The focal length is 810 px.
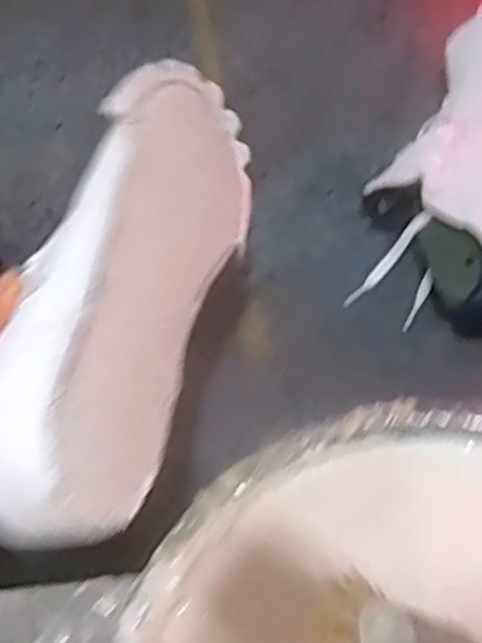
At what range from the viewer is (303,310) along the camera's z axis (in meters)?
0.634

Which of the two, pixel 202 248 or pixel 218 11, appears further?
pixel 218 11

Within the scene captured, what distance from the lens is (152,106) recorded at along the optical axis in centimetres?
43.7

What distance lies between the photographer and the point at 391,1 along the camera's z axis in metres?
0.801

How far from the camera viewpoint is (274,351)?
24.47 inches

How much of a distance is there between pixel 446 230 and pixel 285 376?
0.162 m

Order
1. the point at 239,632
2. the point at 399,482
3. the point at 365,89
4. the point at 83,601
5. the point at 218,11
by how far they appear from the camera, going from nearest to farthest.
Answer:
the point at 239,632 → the point at 399,482 → the point at 83,601 → the point at 365,89 → the point at 218,11

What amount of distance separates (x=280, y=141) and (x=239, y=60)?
0.382ft

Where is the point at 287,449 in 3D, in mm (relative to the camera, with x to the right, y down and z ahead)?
(26, 71, 450)

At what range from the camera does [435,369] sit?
1.968ft

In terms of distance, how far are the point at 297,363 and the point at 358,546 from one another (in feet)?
0.633

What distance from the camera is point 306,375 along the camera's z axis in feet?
2.009

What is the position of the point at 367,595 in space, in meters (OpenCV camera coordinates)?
(0.040, 0.087, 0.260)

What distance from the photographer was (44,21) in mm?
828

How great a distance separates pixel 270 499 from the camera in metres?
0.447

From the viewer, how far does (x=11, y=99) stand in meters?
0.782

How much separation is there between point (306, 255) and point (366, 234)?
5.4cm

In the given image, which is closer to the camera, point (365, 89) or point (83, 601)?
point (83, 601)

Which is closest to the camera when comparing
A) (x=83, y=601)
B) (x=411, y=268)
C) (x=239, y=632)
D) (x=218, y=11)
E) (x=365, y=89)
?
(x=239, y=632)

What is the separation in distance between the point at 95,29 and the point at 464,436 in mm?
575

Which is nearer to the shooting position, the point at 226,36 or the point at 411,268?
the point at 411,268

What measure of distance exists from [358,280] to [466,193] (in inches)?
4.21

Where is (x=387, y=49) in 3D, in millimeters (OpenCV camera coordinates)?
(138, -256, 762)
